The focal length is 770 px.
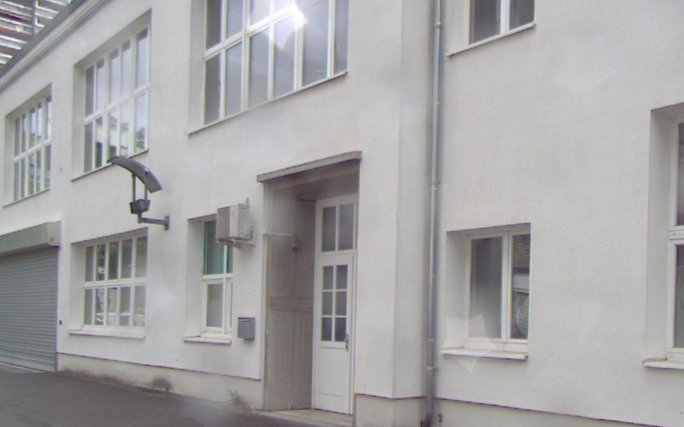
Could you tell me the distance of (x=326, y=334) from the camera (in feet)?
39.0

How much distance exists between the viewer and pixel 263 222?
1212 cm

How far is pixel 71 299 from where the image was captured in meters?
19.4

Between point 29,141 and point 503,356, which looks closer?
point 503,356

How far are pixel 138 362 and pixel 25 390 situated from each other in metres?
2.43

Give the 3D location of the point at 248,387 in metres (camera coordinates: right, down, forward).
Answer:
(-1.49, 2.65, 12.00)

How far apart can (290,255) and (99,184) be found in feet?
24.2

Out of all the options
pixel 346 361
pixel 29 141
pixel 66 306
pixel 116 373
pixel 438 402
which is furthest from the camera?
pixel 29 141

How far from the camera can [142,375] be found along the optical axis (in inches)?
602

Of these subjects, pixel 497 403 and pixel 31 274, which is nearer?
pixel 497 403

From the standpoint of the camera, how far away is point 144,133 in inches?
627

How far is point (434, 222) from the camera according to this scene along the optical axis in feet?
32.0

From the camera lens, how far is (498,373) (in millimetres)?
8671

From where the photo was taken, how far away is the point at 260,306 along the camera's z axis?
11943 millimetres

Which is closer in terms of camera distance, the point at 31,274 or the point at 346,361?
the point at 346,361

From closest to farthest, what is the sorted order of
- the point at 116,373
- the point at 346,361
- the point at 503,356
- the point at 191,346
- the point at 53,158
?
the point at 503,356, the point at 346,361, the point at 191,346, the point at 116,373, the point at 53,158

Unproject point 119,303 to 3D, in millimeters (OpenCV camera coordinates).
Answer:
(-6015, 2370, 20874)

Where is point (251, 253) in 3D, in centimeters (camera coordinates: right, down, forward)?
(-142, 63, 1216)

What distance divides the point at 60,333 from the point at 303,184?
34.6ft

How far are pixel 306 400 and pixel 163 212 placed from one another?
495cm

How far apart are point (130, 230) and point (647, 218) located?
12261 mm

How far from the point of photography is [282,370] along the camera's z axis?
11.9 meters

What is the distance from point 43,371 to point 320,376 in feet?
27.6
